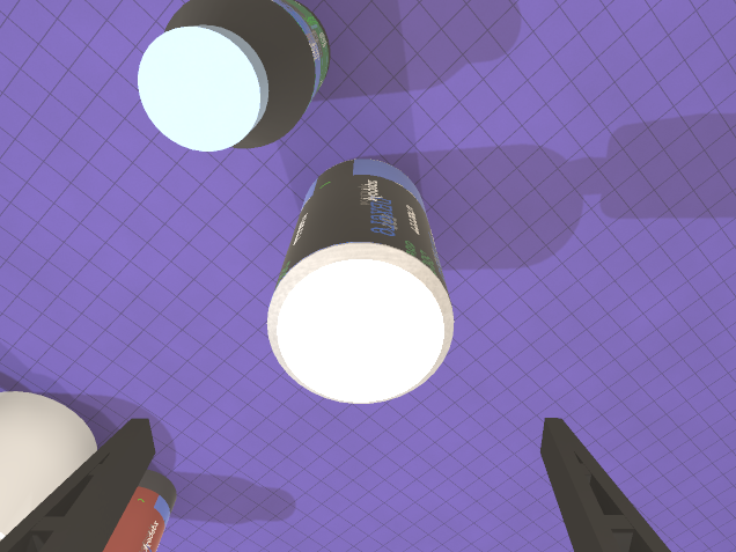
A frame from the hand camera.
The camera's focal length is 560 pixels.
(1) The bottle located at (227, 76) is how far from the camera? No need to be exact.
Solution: Around 14 cm
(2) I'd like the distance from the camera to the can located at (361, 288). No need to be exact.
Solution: Around 19 cm
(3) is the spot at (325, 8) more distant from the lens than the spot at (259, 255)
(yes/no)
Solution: No
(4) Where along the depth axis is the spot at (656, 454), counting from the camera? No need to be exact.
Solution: Around 38 cm
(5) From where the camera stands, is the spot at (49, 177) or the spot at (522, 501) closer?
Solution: The spot at (49, 177)
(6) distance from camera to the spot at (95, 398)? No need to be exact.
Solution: Around 36 cm
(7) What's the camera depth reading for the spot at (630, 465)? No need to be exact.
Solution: Around 38 cm
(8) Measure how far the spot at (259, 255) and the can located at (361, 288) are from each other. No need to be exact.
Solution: Around 14 cm
